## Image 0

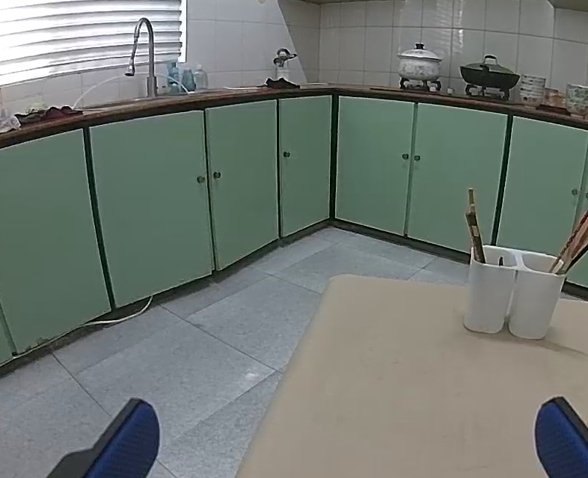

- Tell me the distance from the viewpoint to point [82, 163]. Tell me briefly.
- That's 1.43 m.
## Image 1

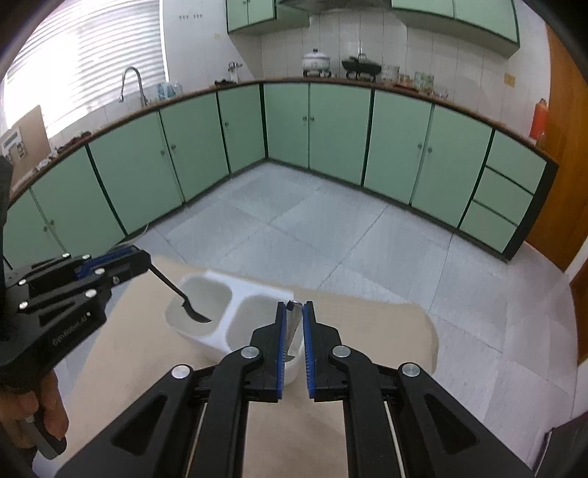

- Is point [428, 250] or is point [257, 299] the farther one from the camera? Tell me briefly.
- Point [428, 250] is more distant.
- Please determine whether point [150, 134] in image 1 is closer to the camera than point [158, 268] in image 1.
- Nope.
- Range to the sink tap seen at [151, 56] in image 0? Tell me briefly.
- Around 1.93 m.
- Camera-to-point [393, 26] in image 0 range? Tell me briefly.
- Estimated at 2.59 m.
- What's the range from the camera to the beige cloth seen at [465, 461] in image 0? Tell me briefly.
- Close to 0.43 m.
